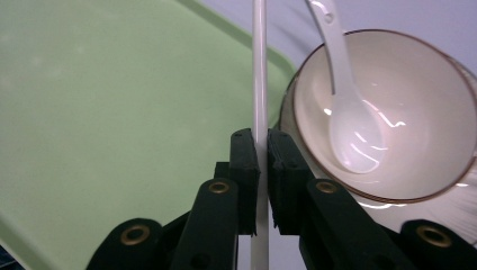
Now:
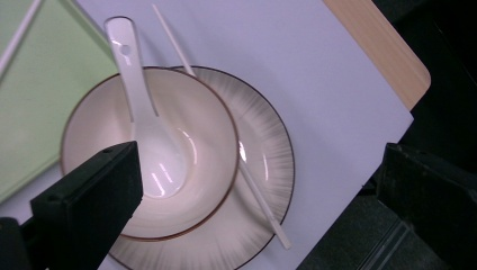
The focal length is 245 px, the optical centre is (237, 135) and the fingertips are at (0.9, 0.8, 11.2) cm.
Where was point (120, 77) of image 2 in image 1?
[325, 46]
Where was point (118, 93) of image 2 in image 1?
[321, 66]
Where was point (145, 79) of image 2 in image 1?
[346, 45]
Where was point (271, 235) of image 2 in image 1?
out of view
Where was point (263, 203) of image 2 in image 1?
out of view
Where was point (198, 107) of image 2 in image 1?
[392, 73]
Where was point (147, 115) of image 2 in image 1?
[347, 84]
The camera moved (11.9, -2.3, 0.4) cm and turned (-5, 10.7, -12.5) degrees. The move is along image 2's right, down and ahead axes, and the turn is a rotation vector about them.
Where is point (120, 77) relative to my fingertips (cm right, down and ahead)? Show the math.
Same point in image 1: (325, 46)
Lens distortion: small
Corrected for the turn = (325, 46) rotated by (5, -10.7, 12.5) degrees = (297, 43)
Parallax in x = 297 - 120 = 177 px
Pixels from centre = 297 - 237 = 60 px
Depth = (focal length · move right - pixels from centre · move ahead) / parallax = (245 · 11.9 - 60 · 0.4) / 177 = (2915.5 - 24) / 177 = 2891.5 / 177 = 16.3 cm
Right of the camera = (x - centre x) · depth / focal length = (120 - 237) · 16.3 / 245 = -7.8 cm
Down from the camera = (y - centre y) · depth / focal length = (77 - 135) · 16.3 / 245 = -3.9 cm
From the fingertips = (right, down, depth) - fingertips = (-7.8, -3.9, 16.3) - (0.9, 0.8, 11.2) = (-8.7, -4.7, 5.1) cm
Between the fingers? no
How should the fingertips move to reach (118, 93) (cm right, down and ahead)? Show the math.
Same point in image 1: (321, 66)
Lens distortion: small
Corrected for the turn = (321, 66) rotated by (5, -10.7, 12.5) degrees = (289, 61)
Parallax in x = 289 - 118 = 171 px
Pixels from centre = 289 - 237 = 52 px
Depth = (focal length · move right - pixels from centre · move ahead) / parallax = (245 · 11.9 - 52 · 0.4) / 171 = (2915.5 - 20.8) / 171 = 2894.7 / 171 = 16.9 cm
Right of the camera = (x - centre x) · depth / focal length = (118 - 237) · 16.9 / 245 = -8.2 cm
Down from the camera = (y - centre y) · depth / focal length = (93 - 135) · 16.9 / 245 = -2.9 cm
From the fingertips = (right, down, depth) - fingertips = (-8.2, -2.9, 16.9) - (0.9, 0.8, 11.2) = (-9.1, -3.7, 5.7) cm
Between the fingers? no
